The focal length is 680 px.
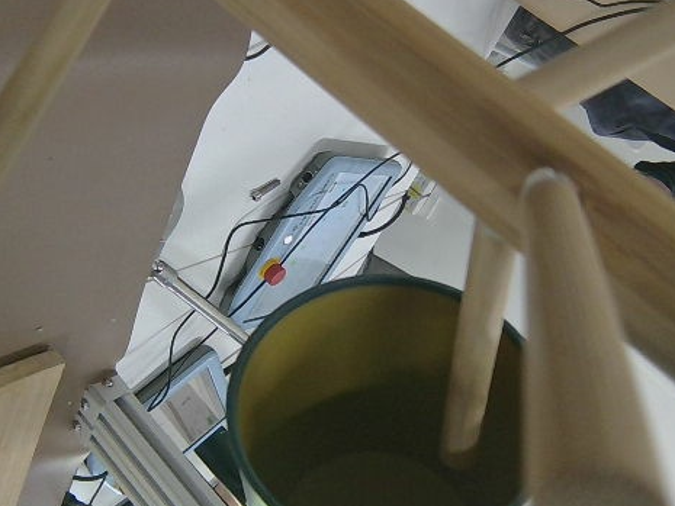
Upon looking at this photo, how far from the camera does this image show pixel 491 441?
0.559 ft

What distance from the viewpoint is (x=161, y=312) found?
81.9 centimetres

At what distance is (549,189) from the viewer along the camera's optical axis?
0.351 ft

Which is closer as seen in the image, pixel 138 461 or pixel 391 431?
pixel 391 431

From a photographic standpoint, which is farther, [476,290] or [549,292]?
[476,290]

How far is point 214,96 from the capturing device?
435 millimetres

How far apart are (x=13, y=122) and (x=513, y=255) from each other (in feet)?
0.37

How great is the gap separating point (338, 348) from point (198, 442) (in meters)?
1.07

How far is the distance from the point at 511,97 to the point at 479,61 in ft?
0.03

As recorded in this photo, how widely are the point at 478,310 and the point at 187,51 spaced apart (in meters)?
0.30

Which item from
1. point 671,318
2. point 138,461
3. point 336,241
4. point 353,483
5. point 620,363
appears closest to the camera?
point 620,363

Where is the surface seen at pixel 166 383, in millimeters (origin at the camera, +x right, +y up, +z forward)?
(-234, -179, 927)

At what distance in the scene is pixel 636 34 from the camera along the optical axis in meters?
0.13

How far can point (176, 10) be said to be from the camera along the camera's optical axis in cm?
36.5

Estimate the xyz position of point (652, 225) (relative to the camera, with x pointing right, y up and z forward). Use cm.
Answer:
(5.1, 0.5, 11.0)

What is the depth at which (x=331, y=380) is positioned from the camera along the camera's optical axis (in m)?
0.18

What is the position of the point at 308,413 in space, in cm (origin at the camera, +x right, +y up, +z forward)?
(-0.8, -4.5, 18.7)

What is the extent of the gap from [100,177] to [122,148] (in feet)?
0.07

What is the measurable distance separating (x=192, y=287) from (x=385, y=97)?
29.08 inches

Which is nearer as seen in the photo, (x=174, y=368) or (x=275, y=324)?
(x=275, y=324)

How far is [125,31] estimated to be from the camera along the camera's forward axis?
1.144 feet

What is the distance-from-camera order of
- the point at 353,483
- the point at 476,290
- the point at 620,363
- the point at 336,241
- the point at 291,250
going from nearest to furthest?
1. the point at 620,363
2. the point at 476,290
3. the point at 353,483
4. the point at 291,250
5. the point at 336,241

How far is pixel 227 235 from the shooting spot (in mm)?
813
